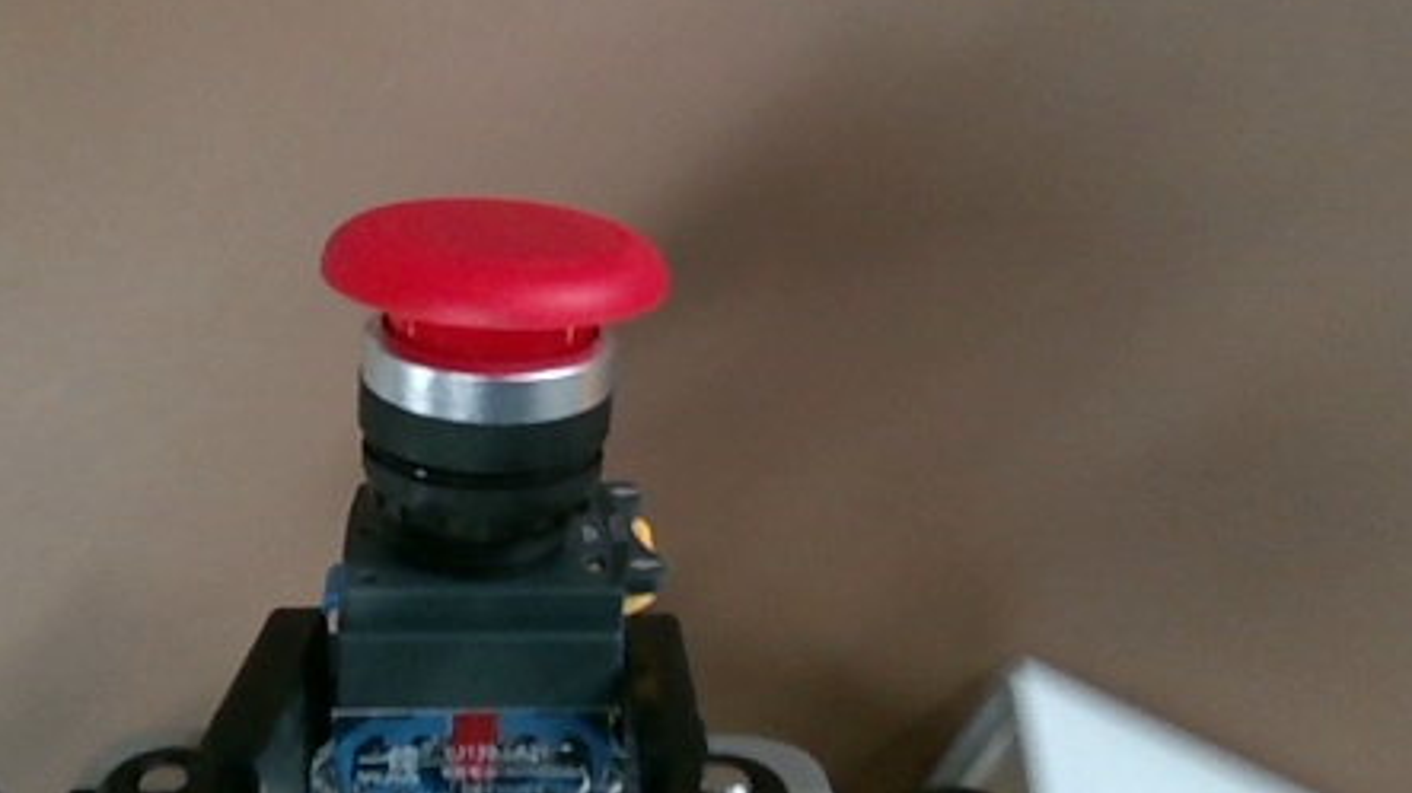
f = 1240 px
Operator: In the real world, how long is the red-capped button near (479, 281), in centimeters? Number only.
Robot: 3.8
